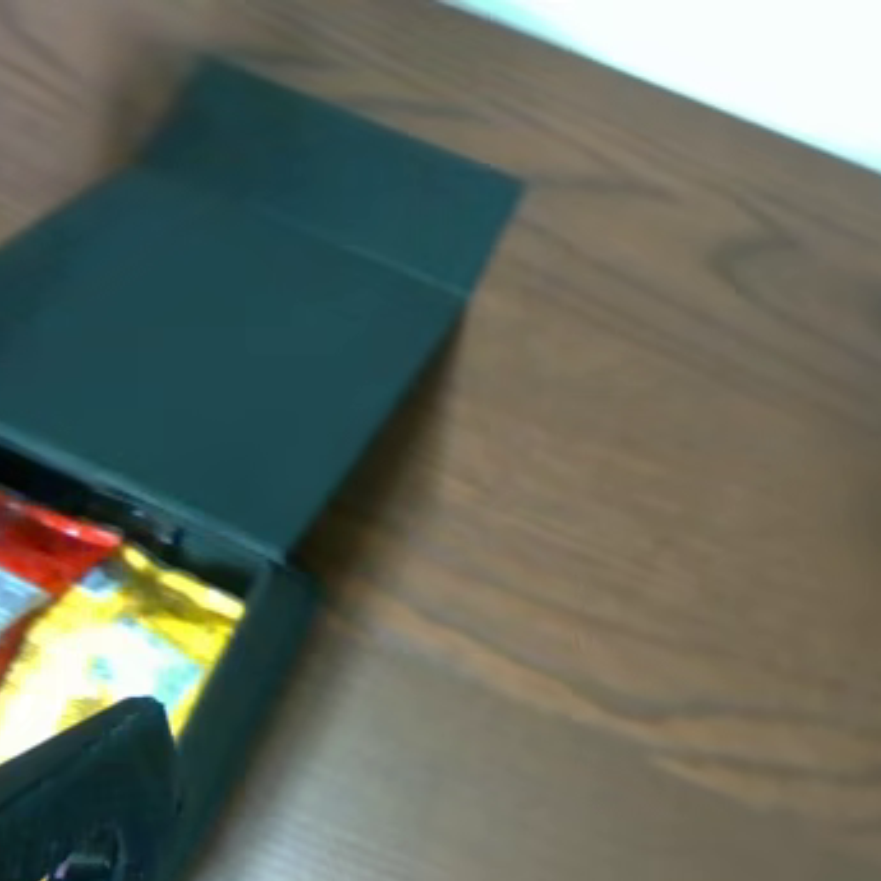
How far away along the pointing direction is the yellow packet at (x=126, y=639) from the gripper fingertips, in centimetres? 20.4
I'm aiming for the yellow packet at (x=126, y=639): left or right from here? left
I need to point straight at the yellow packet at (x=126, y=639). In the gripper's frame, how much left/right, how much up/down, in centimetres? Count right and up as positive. -18.2, -13.9
